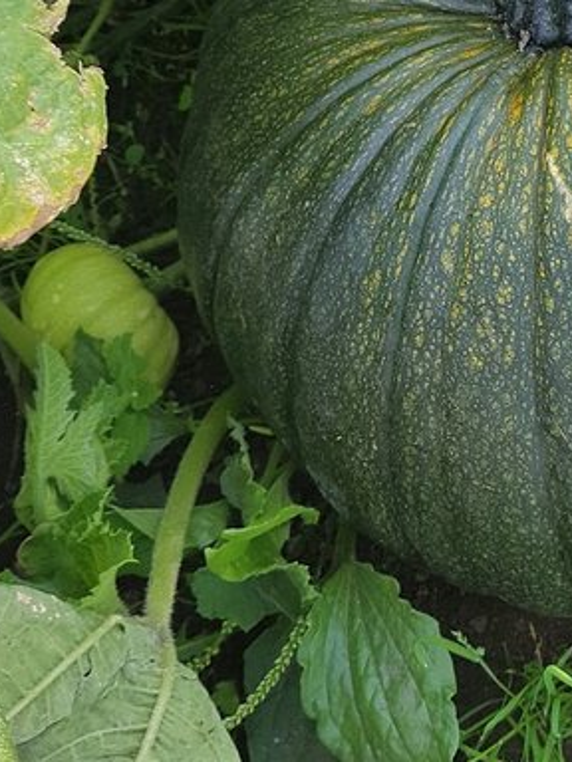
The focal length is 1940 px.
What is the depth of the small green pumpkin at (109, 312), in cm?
93.1
